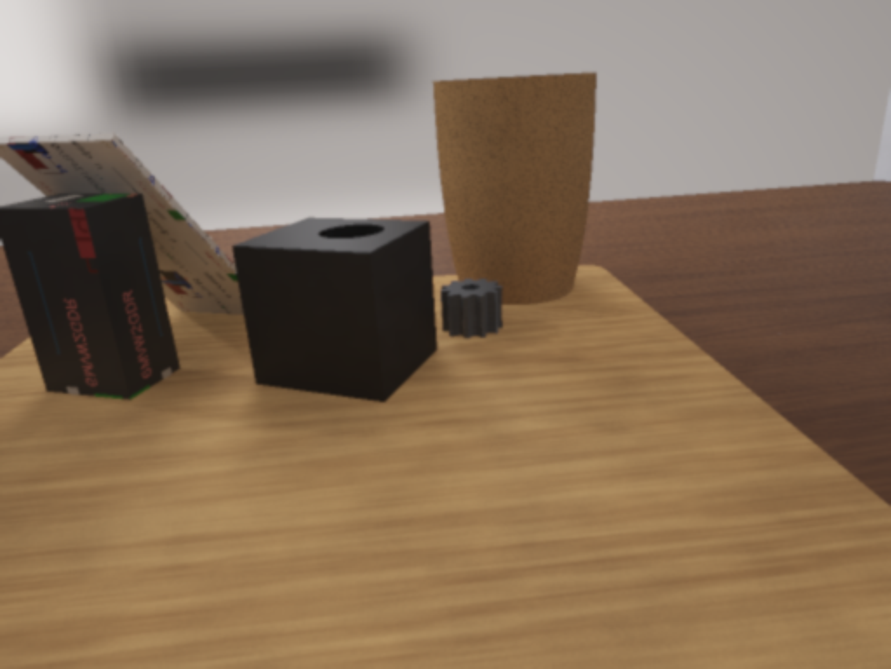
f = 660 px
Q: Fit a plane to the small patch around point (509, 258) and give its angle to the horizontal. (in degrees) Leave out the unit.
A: 81
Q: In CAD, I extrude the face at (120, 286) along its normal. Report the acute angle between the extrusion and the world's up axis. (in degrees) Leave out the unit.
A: 90
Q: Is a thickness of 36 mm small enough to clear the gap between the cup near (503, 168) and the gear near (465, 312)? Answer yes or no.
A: no
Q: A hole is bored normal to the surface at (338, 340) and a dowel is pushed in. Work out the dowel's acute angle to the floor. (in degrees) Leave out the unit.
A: 0
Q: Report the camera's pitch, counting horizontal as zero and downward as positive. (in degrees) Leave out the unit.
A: 21
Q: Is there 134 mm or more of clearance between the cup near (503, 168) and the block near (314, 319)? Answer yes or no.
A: no
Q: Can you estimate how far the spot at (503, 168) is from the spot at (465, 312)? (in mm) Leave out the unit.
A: 80
